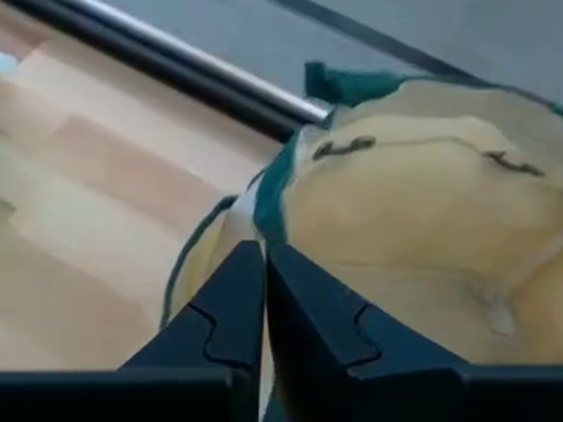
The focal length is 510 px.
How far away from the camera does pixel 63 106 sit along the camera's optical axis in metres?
0.318

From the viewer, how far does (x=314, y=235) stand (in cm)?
27.2

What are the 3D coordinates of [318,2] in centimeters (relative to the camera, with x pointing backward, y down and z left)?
(-169.7, -70.7, -12.4)

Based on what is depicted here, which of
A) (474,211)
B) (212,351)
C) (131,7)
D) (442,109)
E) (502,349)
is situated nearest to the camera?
(212,351)

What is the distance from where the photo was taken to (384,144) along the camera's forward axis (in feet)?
0.706

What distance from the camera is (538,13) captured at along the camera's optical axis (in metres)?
1.915

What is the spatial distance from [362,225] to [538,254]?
89 mm

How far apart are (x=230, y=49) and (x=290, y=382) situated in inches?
60.17

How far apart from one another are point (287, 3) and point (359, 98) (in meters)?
1.624

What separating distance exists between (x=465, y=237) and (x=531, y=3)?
6.586 feet

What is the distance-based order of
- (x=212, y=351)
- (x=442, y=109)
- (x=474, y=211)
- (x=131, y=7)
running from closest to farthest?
(x=212, y=351), (x=442, y=109), (x=474, y=211), (x=131, y=7)

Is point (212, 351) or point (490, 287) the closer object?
point (212, 351)

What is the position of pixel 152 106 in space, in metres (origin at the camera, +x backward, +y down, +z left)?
(-0.333, -0.071, 0.088)

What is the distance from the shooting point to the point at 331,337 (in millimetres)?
68

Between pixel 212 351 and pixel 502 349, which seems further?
pixel 502 349

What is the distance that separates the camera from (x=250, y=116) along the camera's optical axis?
338 millimetres

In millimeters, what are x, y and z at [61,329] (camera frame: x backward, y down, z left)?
(-260, 63, 116)

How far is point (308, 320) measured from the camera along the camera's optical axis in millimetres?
75

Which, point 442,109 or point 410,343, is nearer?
point 410,343

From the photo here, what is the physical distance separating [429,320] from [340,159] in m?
0.133

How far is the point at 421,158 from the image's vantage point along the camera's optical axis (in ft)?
0.750

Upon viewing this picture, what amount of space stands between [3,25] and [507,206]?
340 mm

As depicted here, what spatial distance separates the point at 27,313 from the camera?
259 mm
